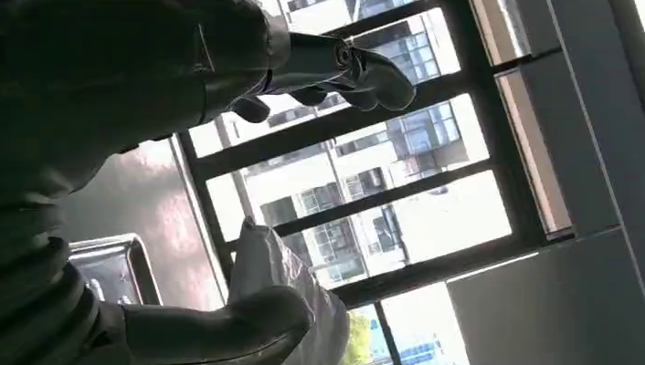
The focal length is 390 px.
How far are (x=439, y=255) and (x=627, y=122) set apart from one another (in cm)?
142.3

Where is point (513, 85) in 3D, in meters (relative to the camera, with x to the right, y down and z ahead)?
(1.292, -0.656, 2.677)

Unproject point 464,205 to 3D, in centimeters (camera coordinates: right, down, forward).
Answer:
(97.7, 16.3, 270.5)

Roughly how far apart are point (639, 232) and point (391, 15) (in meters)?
2.124

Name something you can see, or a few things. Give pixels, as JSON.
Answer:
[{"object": "steel tray", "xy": [109, 265]}]

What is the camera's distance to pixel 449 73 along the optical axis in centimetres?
271.2

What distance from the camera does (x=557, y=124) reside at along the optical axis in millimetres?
2629

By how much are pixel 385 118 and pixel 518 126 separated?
89.8 cm

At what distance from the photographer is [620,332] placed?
2598mm

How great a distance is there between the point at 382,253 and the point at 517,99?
4.571 feet

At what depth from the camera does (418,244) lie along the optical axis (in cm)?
272.7

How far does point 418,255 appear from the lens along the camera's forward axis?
2727 mm

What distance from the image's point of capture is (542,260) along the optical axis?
103.92 inches

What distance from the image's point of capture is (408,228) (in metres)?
2.733

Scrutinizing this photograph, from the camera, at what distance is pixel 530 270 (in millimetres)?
2646
